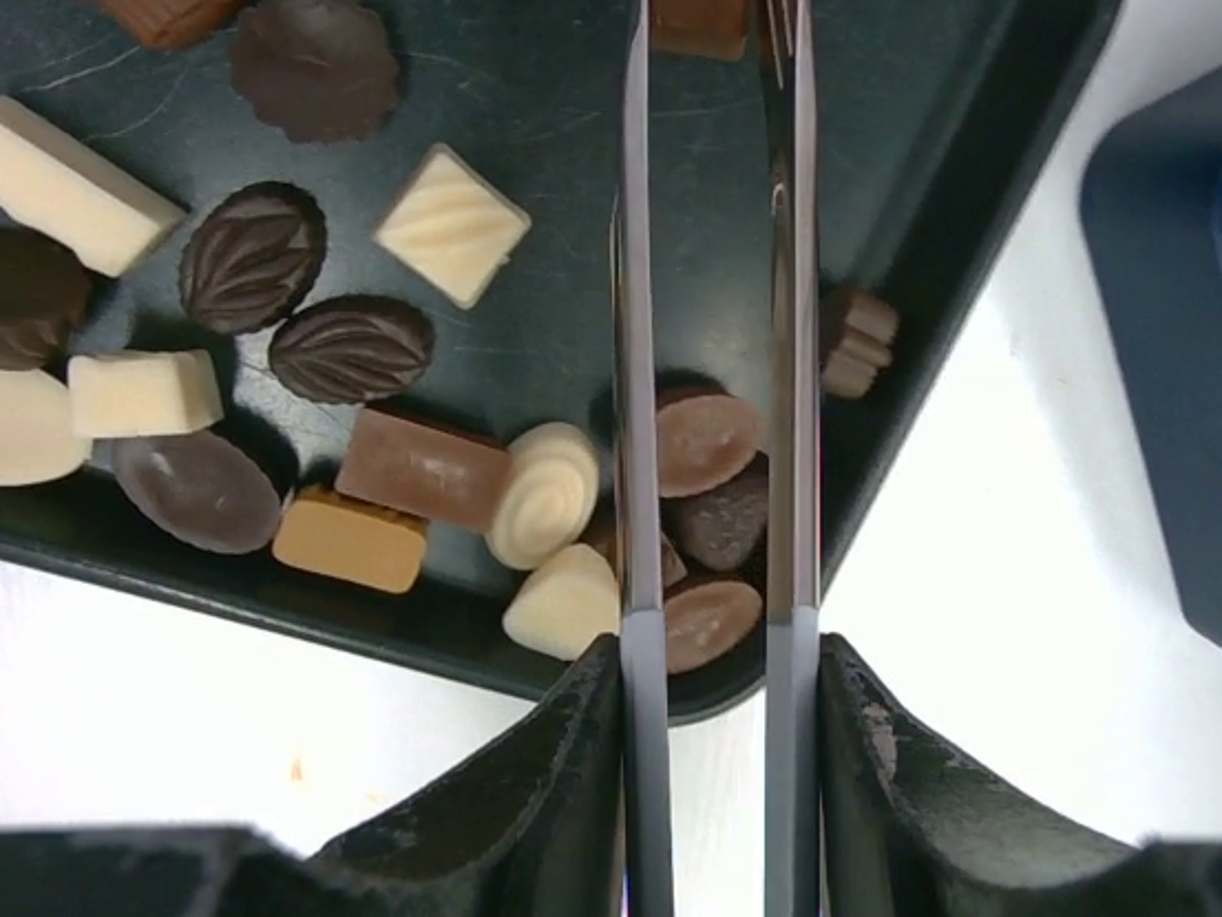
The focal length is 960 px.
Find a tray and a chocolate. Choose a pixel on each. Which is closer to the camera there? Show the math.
Tray: pixel (951, 71), depth ≈ 23.8 cm
Chocolate: pixel (255, 253), depth ≈ 19.6 cm
Compare the depths: 19.6 < 23.8
Closer: chocolate
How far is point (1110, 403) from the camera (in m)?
0.29
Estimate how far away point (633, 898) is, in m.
0.11
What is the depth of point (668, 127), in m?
0.22
